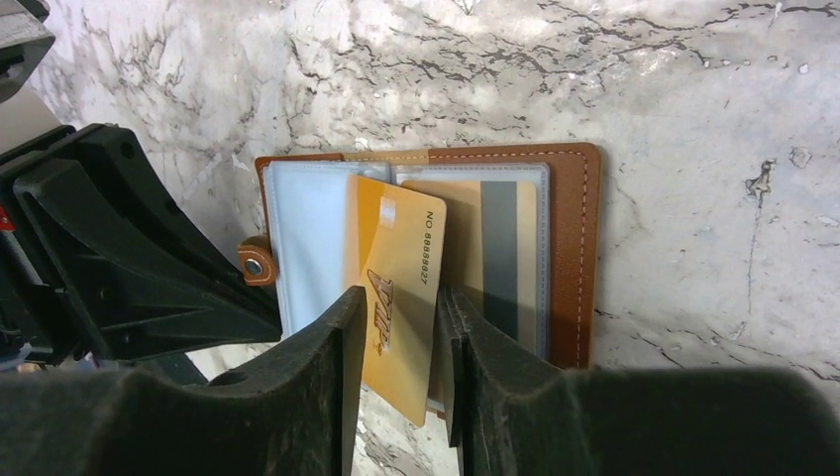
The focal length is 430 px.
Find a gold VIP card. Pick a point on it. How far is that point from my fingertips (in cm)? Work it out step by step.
Where the fingertips would meet: at (403, 294), depth ≈ 14.9 cm
Gold VIP card: at (394, 217), depth ≈ 15.4 cm
Ahead = object depth − fingertip depth = 15.4 − 14.9 = 0.5 cm
Right of the fingertips ≈ -0.3 cm
Down from the fingertips ≈ -2.7 cm
Total distance = √(ahead² + right² + down²) = √(0.5² + (-0.3)² + (-2.7)²) = 2.8 cm
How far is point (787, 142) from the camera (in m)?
0.096
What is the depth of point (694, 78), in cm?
10.4
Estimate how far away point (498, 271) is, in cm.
14.0
